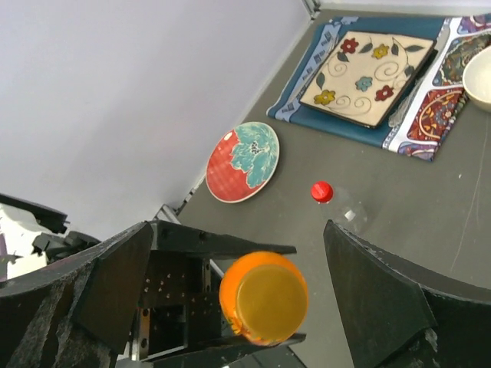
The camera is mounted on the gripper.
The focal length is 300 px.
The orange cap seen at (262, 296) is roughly 6 centimetres across.
